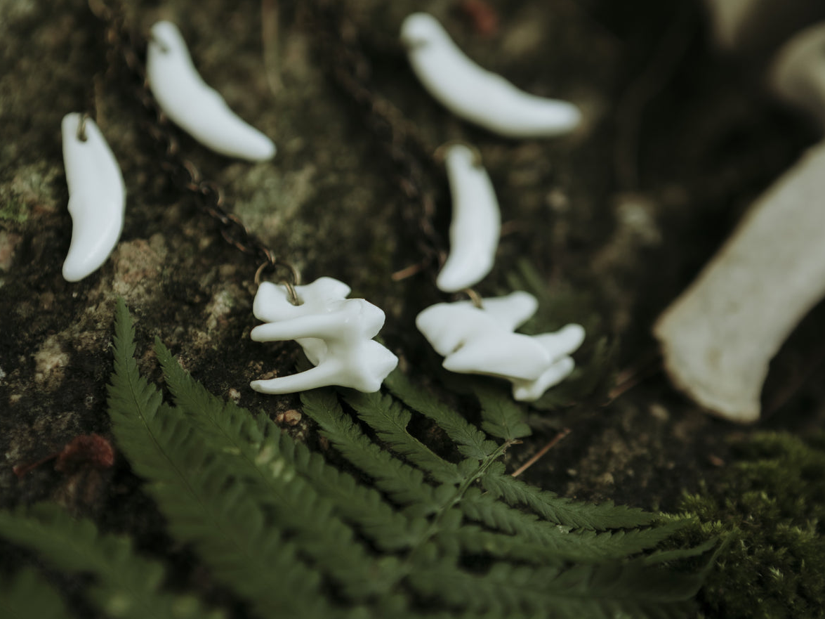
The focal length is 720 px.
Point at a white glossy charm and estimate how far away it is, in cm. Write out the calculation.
Position in the image: (479, 86)
Endpoints: (401, 38), (565, 133)
Apparent size = √((565 − 401)² + (133 − 38)²) = 190 px
Actual size ≈ 3.0 cm
Distance from the camera = focal length × actual size / apparent size = 720 × 3.0 / 190 = 11.4 cm
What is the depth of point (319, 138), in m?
0.110
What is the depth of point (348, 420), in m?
0.077
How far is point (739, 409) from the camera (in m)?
0.097
